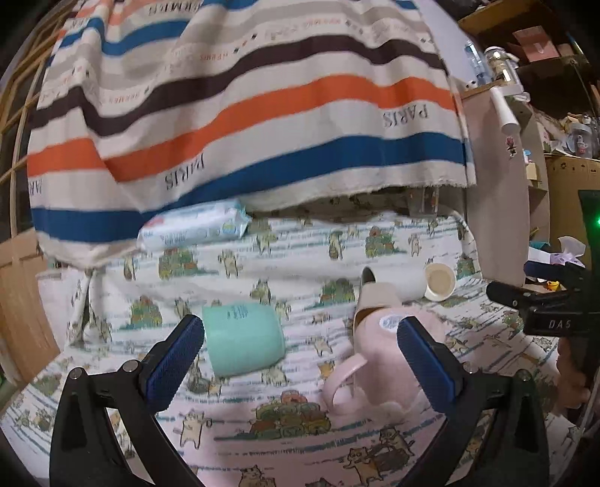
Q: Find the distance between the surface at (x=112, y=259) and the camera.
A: 0.337 m.
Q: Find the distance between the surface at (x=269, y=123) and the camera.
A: 0.405 m.
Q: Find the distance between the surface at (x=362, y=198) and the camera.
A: 0.608 m.
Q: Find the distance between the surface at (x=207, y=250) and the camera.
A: 0.382 m.
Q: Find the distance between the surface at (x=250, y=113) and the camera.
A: 0.397 m.
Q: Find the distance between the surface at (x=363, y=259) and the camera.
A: 0.448 m.
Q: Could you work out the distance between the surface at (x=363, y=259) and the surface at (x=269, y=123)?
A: 0.332 m.
